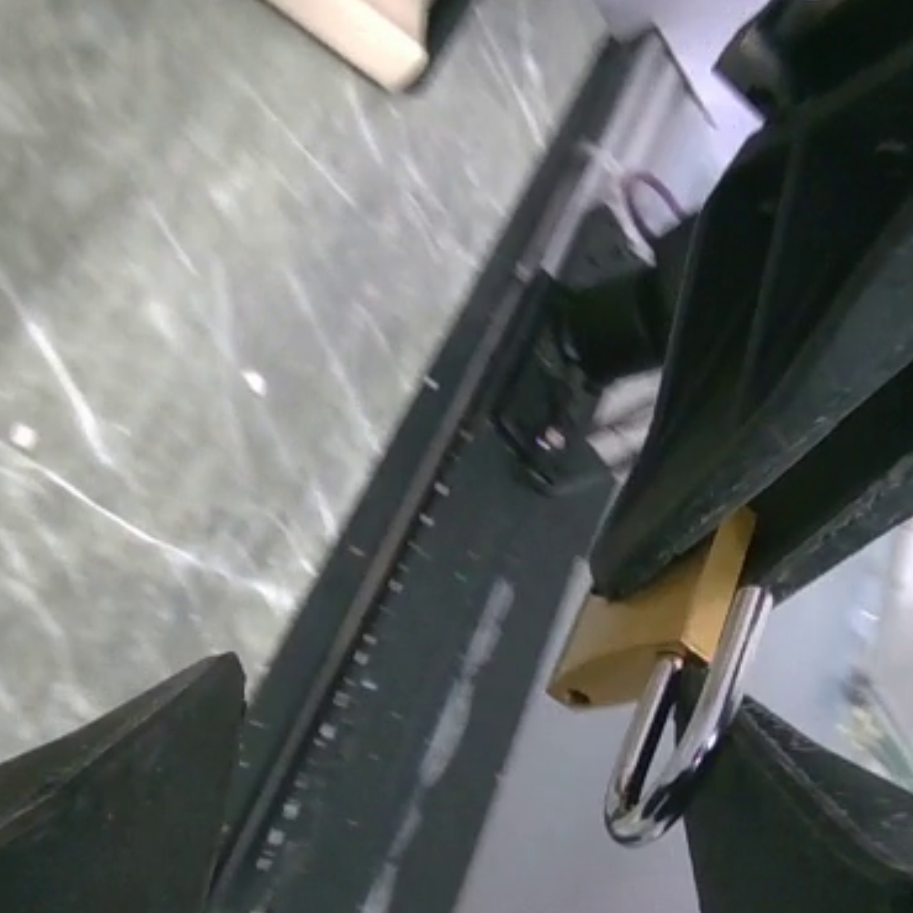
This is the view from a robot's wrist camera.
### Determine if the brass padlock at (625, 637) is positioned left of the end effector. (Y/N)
N

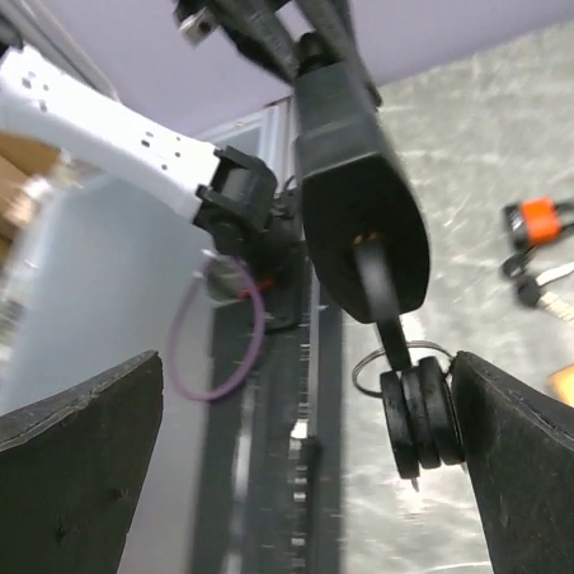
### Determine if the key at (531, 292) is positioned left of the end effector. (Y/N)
N

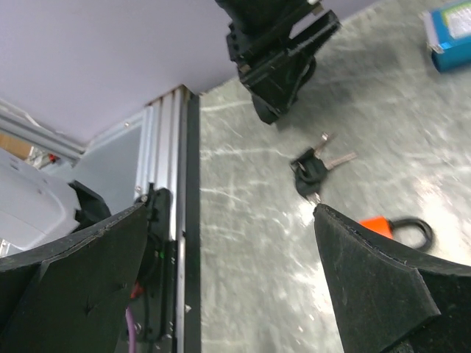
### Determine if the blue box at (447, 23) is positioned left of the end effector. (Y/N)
N

